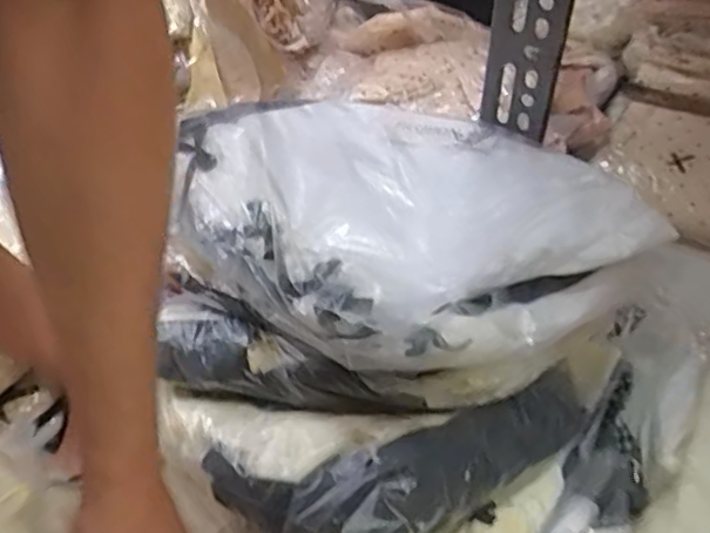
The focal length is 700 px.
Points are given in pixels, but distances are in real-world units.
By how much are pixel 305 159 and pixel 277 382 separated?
0.177 m

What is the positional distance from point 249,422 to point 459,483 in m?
0.169

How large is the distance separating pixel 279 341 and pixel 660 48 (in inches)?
30.05

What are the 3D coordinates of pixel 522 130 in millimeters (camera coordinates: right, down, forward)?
(139, -113, 580)

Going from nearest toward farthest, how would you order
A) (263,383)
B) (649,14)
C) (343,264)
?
(343,264)
(263,383)
(649,14)

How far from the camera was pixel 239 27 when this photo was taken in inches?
40.40

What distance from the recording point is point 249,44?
101.7 cm

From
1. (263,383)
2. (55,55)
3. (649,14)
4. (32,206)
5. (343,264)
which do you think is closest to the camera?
(55,55)

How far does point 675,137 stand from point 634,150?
7.6 centimetres

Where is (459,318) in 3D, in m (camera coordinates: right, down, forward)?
(0.061, 0.031, 0.410)

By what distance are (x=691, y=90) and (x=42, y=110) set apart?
2.979 ft

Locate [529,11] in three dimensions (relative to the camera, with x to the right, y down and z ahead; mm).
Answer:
(131, -191, 521)

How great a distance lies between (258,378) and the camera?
509 mm

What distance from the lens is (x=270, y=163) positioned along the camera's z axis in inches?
21.87

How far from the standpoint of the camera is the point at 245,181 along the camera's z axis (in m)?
0.541

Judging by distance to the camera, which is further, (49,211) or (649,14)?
(649,14)

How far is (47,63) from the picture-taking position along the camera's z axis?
11.93 inches

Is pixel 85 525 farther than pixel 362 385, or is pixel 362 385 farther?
pixel 362 385

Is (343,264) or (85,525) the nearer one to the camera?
(85,525)

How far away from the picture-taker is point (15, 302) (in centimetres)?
61.2

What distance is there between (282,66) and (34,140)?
29.34 inches

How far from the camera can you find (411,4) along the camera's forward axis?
0.944 metres

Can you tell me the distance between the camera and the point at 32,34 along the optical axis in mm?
299
